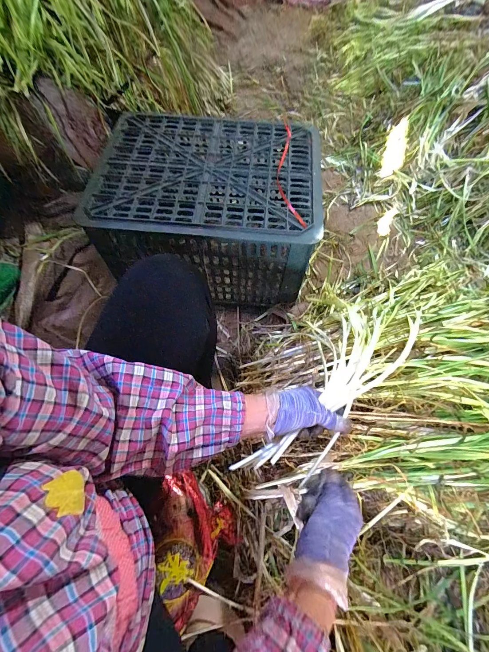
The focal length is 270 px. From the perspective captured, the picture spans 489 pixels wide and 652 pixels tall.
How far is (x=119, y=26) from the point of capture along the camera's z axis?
2.074ft

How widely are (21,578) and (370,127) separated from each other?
57.56 inches

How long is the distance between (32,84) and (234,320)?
2.313 ft

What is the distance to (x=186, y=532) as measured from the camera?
463 millimetres

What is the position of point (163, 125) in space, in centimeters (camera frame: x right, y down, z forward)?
(-19.5, -48.3, 65.5)

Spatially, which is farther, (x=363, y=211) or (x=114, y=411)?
(x=363, y=211)

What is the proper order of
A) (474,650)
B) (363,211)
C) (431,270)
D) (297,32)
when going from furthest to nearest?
(297,32) → (363,211) → (431,270) → (474,650)

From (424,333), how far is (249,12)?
2.216 m

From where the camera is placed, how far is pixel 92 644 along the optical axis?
173mm

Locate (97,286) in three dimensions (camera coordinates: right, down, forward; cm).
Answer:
(-43.9, -11.9, 81.6)

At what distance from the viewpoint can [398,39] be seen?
49.01 inches

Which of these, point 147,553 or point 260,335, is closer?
point 147,553

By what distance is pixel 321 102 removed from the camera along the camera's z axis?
4.126ft

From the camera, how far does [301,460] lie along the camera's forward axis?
534 millimetres

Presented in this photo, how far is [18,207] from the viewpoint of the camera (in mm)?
850

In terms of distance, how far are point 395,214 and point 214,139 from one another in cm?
68.2

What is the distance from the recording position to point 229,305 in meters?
0.785

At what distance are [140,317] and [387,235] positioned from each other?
0.847m

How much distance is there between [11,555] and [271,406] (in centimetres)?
27.1

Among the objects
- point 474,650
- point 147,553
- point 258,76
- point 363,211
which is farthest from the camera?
point 258,76

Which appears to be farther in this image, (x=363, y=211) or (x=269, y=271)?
(x=363, y=211)

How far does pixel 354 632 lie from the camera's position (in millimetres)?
447

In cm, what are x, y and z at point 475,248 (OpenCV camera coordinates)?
(74.6, -25.0, 87.9)
